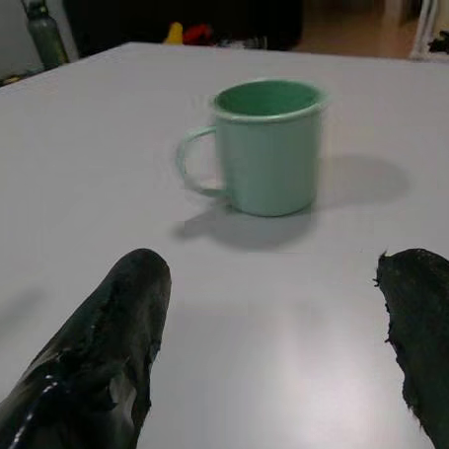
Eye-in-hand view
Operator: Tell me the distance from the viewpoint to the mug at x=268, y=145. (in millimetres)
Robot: 264 mm
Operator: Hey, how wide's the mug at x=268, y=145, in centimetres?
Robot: 9.8 cm
